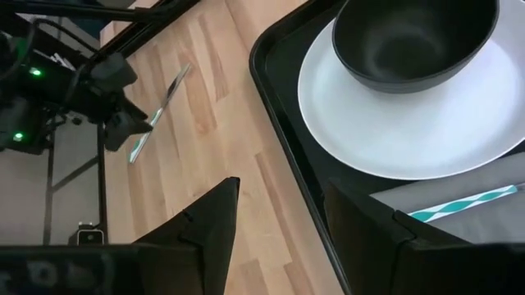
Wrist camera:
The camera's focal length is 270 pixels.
Sideways and up-down adjustment to point the claw at the napkin at (485, 215)? (in inches)
=> Right: 7.9 inches, then down: 3.6 inches
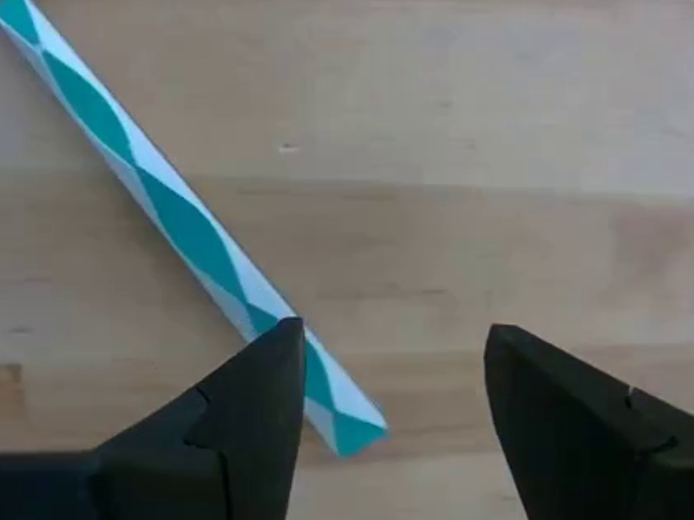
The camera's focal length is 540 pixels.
Sideways and up-down adjustment to point the claw at the teal-and-white utensil handle at (144, 169)? (in inches)
=> Left: 2.0 inches, then up: 1.3 inches
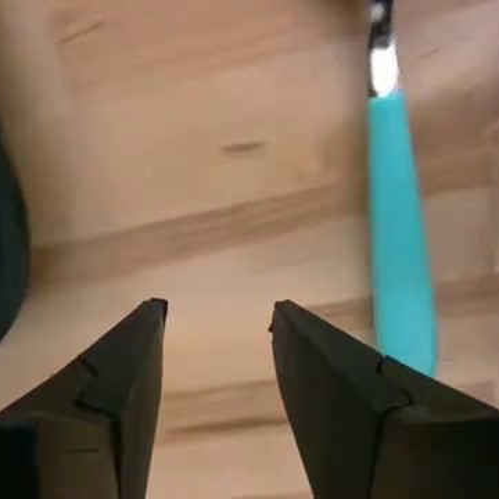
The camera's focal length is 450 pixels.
Sideways and up-down adjustment to point the claw at the teal-handled spoon at (395, 237)? (in inches)
=> Right: 2.2 inches, then up: 0.4 inches
